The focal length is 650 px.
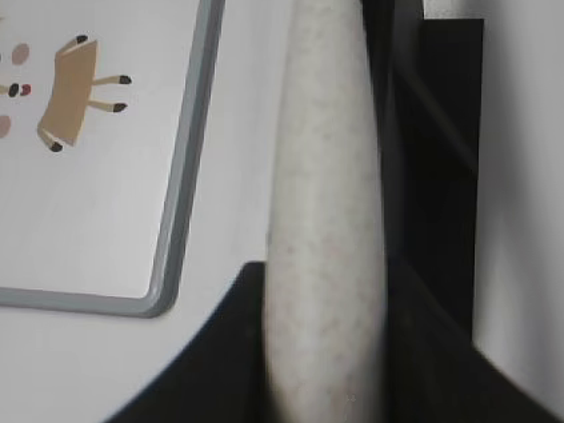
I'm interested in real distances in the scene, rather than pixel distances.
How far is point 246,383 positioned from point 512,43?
27.6 cm

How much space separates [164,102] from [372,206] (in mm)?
256

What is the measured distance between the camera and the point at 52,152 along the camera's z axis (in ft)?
1.156

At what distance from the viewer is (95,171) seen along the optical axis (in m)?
0.343

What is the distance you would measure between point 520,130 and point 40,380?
25.8 centimetres

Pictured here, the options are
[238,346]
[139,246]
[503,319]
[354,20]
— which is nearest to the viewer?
[238,346]

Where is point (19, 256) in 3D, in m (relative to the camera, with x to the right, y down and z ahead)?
(-0.131, 0.022, 0.343)

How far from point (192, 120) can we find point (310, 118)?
9.24 inches

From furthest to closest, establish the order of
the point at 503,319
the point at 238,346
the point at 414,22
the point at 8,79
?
the point at 8,79, the point at 503,319, the point at 414,22, the point at 238,346

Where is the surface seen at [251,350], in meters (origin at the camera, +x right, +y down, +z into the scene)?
(-0.004, 0.018, 0.089)

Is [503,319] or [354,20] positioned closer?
[354,20]

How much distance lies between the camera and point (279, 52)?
1.120ft

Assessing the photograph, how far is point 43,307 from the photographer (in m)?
0.334

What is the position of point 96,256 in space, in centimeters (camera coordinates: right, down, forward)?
(-9.0, 2.2, 33.2)

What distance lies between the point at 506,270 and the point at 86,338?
20.1 centimetres

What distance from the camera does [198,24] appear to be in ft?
1.146

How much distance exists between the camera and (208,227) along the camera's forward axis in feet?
1.076

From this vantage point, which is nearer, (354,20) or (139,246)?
(354,20)

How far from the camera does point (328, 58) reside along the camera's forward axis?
0.387 feet

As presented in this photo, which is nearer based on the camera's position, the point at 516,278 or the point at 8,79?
the point at 516,278

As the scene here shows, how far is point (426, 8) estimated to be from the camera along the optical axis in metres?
0.326

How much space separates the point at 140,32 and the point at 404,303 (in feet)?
0.974

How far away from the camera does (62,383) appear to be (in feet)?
1.074
